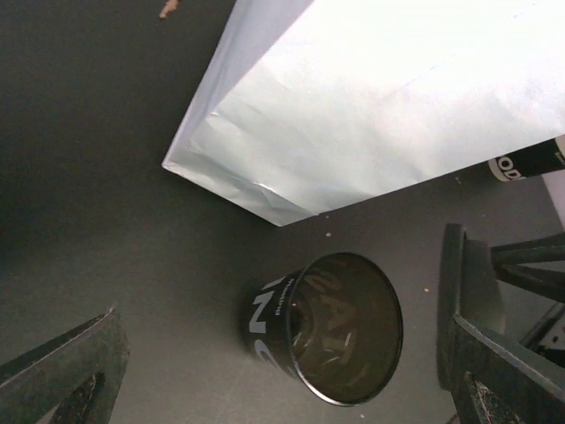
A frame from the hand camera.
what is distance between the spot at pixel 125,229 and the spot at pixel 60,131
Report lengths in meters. The real-world distance between the spot at pixel 125,229 and the spot at pixel 60,131 is approximately 0.079 meters.
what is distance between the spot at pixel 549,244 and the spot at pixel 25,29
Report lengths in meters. The real-world distance between the spot at pixel 549,244 and the spot at pixel 25,29 is approximately 0.357 meters.
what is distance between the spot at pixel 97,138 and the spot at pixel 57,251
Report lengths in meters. The real-world distance between the spot at pixel 97,138 and the spot at pixel 57,251 is approximately 0.083 meters.
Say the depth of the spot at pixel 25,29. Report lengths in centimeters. The spot at pixel 25,29 sits 24.2 centimeters from the camera.
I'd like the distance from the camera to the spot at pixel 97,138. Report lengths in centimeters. The range from the camera to the spot at pixel 97,138 is 24.8 centimeters.
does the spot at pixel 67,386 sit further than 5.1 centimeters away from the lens Yes.
